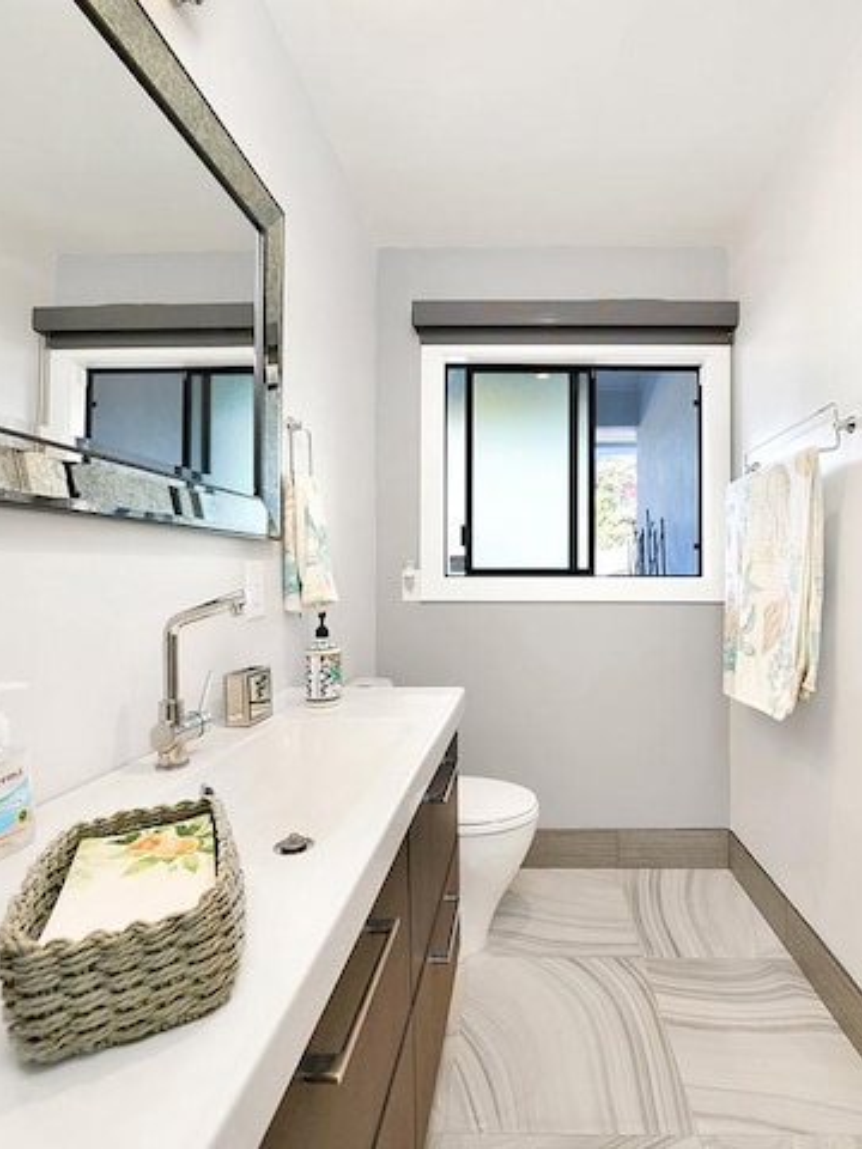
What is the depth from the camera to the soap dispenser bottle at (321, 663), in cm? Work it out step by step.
Edge pixels: (323, 610), (323, 704)
Actual span parallel to the image plane ≈ 22.1 cm
Apparent span = 704 − 610 = 94 px
Focal length ≈ 690 px
Distance = focal length × actual span ÷ apparent span = 690 × 22.1 ÷ 94 = 162.2 cm
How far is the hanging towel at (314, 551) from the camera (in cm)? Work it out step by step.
Edge pixels: (311, 475), (311, 610)
Actual span parallel to the image plane ≈ 33.7 cm
Apparent span = 610 − 475 = 135 px
Distance = focal length × actual span ÷ apparent span = 690 × 33.7 ÷ 135 = 172.2 cm
